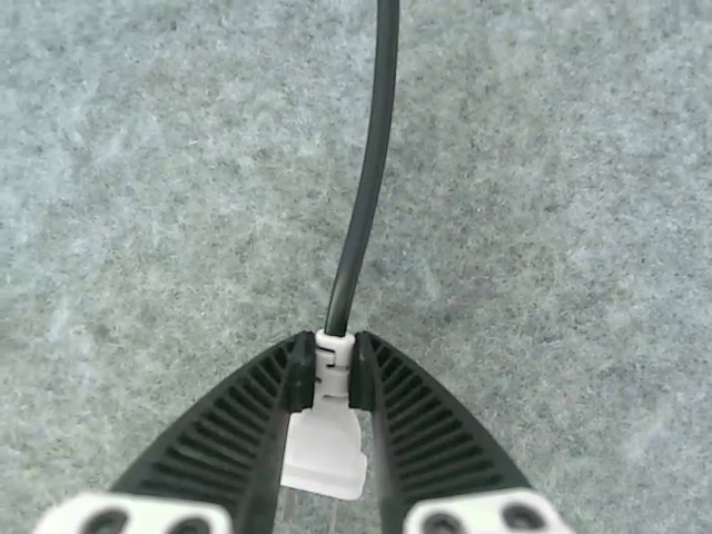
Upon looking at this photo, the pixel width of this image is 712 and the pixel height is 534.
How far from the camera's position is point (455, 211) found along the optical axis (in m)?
0.182

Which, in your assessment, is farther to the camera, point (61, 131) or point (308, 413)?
point (61, 131)

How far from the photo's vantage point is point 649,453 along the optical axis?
0.173 metres

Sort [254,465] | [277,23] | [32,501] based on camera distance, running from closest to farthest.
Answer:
[254,465] → [32,501] → [277,23]

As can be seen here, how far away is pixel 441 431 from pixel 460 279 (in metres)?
0.088

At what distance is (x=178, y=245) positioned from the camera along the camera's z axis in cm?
17.5

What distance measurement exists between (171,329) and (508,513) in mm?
130

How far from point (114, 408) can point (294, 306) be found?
0.068 m

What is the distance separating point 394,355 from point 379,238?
0.066 metres

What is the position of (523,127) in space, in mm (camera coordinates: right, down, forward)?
(58, -52, 187)

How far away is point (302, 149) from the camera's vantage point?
0.181 m

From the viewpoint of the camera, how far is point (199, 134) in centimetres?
18.0

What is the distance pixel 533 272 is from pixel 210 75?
0.137 metres

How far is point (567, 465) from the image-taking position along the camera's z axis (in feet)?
0.563

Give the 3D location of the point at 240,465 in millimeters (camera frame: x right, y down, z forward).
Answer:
(-22, 35, 88)

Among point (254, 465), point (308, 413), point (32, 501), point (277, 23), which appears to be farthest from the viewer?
point (277, 23)

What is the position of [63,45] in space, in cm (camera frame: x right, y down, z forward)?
(-11.0, -8.1, 18.3)

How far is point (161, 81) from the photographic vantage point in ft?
0.598

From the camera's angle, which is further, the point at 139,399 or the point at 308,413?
the point at 139,399

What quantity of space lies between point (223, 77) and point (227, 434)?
0.137m

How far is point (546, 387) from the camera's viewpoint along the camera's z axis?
17.5 centimetres

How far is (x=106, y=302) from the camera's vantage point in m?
0.171

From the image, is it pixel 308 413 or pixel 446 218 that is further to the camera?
pixel 446 218
